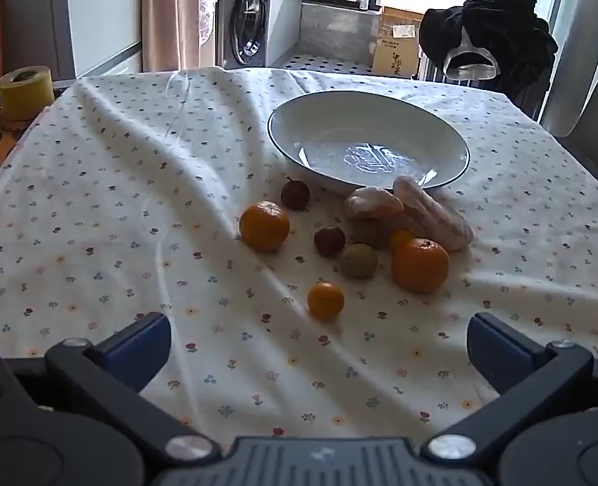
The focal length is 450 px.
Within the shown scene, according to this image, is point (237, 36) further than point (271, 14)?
No

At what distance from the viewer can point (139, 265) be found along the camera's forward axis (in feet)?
1.093

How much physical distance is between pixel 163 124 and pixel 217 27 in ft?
4.529

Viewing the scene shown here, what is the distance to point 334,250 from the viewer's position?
0.353m

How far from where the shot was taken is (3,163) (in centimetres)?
40.3

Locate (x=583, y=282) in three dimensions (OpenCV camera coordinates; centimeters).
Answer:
(25.8, 4.1, 35.0)

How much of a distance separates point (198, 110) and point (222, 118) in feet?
0.127

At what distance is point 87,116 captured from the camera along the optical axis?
1.640 ft

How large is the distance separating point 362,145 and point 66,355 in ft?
1.440

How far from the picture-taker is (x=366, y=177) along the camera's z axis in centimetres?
43.9

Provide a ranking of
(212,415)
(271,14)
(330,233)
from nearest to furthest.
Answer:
(212,415), (330,233), (271,14)

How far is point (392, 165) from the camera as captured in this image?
1.505 ft

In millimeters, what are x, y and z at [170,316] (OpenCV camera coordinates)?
(-89, 51, 300)

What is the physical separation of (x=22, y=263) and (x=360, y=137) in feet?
1.221

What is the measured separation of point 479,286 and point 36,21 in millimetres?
1117

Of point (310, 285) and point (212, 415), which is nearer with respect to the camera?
point (212, 415)

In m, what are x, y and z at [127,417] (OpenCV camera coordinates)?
(-0.029, 0.030, 0.068)

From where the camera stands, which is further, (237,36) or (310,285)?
(237,36)

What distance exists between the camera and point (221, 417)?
9.70 inches

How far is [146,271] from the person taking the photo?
1.078 ft

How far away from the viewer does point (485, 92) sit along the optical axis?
68.9cm

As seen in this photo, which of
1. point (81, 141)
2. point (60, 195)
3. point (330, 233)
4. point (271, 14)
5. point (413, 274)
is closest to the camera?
point (413, 274)

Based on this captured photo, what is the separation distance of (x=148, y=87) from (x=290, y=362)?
0.469 metres
